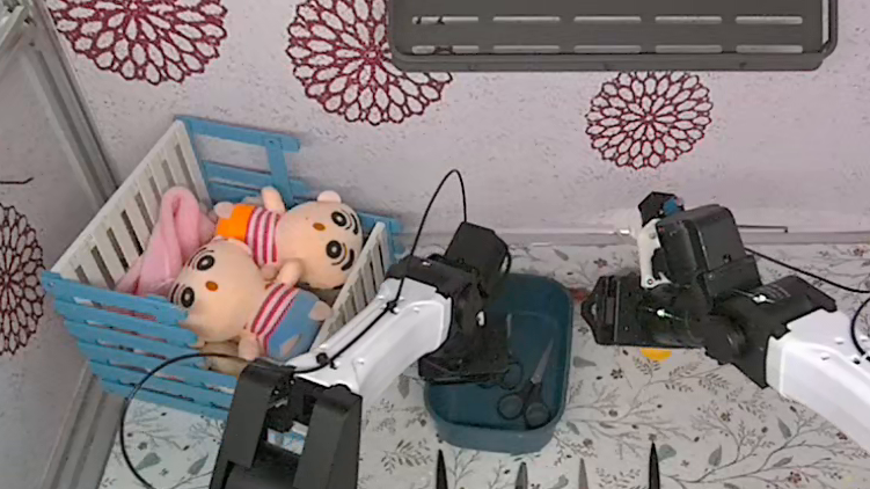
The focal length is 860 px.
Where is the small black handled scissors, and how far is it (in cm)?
(535, 413), 104.8 cm
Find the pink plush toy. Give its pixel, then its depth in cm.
(187, 228), 105.9 cm
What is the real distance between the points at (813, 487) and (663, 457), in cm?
17.3
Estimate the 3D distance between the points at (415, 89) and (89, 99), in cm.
41.3
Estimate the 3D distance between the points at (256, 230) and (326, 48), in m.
0.242
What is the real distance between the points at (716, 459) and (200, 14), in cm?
80.5
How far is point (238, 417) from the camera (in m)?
0.627
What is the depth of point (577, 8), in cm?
95.7
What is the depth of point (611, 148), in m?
1.201
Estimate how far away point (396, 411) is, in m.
1.055
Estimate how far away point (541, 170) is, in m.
1.216
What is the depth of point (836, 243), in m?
1.248
